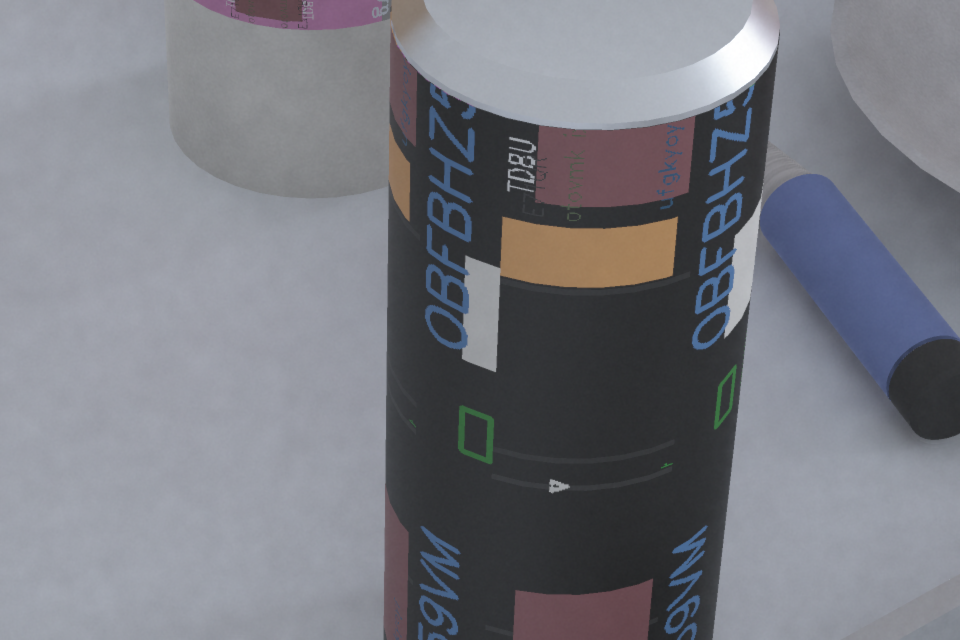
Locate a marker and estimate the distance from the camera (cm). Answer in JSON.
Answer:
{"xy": [864, 294], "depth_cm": 53.0}

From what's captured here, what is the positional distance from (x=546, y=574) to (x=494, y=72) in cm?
8.4

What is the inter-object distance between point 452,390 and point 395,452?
0.026 meters

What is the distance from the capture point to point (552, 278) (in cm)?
38.5

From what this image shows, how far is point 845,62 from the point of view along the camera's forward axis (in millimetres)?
576

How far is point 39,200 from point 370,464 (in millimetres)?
104

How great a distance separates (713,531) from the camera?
17.00 inches

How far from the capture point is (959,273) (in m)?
0.562

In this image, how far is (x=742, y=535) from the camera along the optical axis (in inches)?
19.69

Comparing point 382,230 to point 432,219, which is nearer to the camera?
point 432,219

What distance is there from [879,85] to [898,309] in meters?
0.070

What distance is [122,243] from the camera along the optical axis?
1.842 ft

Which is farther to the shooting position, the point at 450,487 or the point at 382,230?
the point at 382,230

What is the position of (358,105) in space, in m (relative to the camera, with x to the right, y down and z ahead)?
(-0.024, -0.042, 0.563)

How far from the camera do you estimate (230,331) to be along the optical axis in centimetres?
54.1

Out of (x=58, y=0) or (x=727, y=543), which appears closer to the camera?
(x=727, y=543)

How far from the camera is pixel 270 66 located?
0.556 meters

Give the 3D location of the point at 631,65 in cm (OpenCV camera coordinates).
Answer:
(2.0, -3.3, 37.2)
